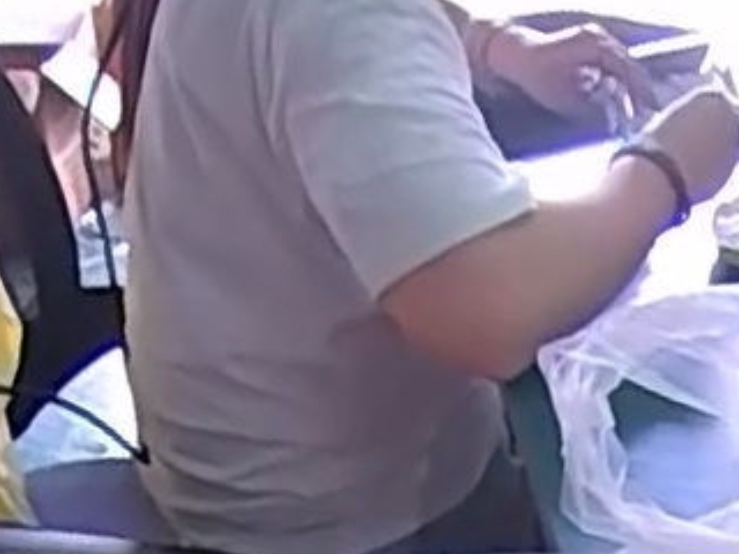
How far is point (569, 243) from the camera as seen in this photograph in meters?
0.842

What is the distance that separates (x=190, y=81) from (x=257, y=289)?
13.8cm

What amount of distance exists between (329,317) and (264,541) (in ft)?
0.608

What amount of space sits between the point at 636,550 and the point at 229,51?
1.813 feet

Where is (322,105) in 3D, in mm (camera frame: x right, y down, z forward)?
(-23, -92, 830)

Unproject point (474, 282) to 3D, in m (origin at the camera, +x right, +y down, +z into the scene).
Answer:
(0.056, 0.003, 0.806)

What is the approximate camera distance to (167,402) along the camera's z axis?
1.067m

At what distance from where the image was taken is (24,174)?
5.035 ft

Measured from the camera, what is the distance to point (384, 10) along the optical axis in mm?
869

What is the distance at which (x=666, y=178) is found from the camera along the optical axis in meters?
0.962

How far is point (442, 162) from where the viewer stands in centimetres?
80.5

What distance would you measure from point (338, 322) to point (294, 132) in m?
0.153

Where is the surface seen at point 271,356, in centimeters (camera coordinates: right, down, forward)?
(-6.1, 5.2, 98.9)

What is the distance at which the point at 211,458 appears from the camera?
104.2 centimetres

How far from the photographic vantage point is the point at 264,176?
0.946 metres

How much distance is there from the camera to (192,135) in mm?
1009

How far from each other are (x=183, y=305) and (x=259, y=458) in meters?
0.111
